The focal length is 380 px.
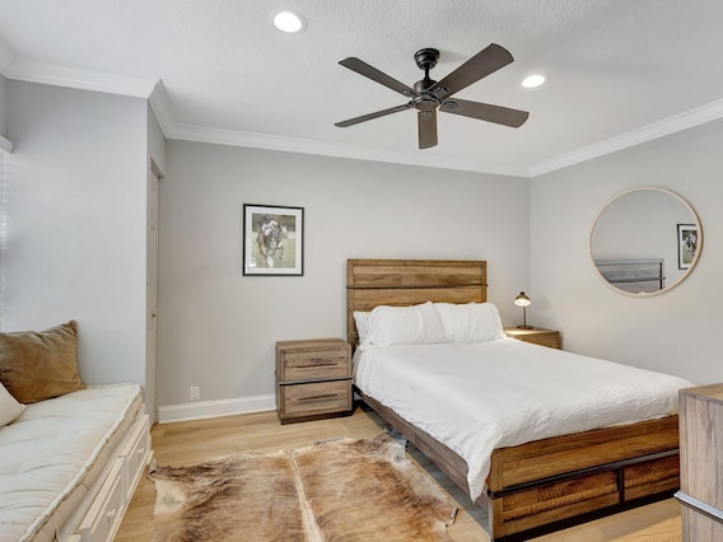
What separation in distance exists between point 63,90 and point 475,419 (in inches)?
126

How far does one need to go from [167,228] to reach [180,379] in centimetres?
135

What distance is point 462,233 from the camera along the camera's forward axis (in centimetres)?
448

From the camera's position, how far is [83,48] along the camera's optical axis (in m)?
2.26

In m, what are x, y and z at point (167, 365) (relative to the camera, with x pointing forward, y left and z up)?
(3.41, 1.70, -0.83)

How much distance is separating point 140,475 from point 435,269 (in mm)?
3108

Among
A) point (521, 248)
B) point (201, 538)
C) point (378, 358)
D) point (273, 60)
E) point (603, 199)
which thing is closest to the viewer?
point (201, 538)

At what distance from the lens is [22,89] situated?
2.44 metres

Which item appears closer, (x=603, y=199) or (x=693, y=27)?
(x=693, y=27)

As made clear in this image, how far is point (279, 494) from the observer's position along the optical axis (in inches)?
89.5

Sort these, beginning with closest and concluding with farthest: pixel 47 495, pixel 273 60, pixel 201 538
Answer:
pixel 47 495, pixel 201 538, pixel 273 60

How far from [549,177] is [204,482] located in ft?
14.9

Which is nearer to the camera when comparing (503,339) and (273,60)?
(273,60)

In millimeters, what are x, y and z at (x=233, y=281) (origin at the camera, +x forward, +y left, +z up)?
(3605, 1189, -102)

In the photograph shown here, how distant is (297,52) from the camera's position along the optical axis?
2.27 m

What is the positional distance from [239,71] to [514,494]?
2901mm

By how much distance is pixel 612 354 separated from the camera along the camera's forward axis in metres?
3.72

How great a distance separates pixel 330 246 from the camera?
390 cm

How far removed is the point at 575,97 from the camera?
2.80 m

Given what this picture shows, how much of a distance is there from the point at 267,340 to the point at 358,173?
1.91m

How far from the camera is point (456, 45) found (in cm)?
216

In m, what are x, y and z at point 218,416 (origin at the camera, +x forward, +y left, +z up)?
(3.52, 1.30, -1.33)
